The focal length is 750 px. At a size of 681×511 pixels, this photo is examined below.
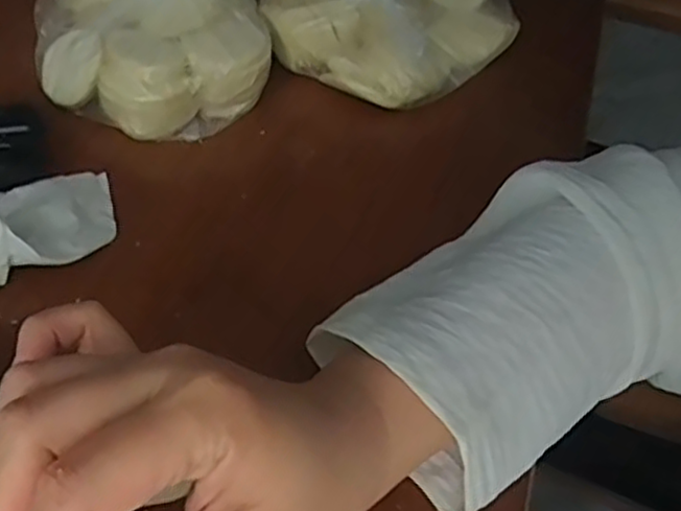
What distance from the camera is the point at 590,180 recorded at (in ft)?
1.103

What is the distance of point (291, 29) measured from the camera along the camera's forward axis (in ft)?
1.474

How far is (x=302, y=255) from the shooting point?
386 millimetres

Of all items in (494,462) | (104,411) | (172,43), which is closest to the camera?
(104,411)

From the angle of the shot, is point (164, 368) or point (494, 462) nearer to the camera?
point (164, 368)

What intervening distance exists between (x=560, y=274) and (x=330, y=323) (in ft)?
0.314

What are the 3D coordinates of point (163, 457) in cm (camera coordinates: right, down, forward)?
(-4.7, 5.3, 19.8)

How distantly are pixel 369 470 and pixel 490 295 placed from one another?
0.090 meters

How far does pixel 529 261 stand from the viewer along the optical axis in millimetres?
316

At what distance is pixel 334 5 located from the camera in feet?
1.504

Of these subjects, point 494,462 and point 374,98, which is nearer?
point 494,462

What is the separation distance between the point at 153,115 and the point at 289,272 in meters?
0.122

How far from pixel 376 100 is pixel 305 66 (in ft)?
0.168

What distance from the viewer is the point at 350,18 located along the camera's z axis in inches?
18.23

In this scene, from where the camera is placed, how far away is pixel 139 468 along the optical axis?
0.195 metres

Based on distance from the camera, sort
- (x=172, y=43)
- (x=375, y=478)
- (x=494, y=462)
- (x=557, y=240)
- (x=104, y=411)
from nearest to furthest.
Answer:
(x=104, y=411), (x=375, y=478), (x=494, y=462), (x=557, y=240), (x=172, y=43)

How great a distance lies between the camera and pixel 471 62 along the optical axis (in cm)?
47.4

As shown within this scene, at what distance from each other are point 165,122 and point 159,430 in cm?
25.8

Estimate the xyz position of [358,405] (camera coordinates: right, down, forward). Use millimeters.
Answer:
(6, 52, 264)

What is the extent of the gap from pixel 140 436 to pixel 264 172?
9.55 inches

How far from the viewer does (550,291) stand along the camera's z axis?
1.006 feet

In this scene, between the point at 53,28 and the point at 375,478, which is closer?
the point at 375,478

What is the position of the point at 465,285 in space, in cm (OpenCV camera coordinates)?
(5.1, 1.2, 31.0)
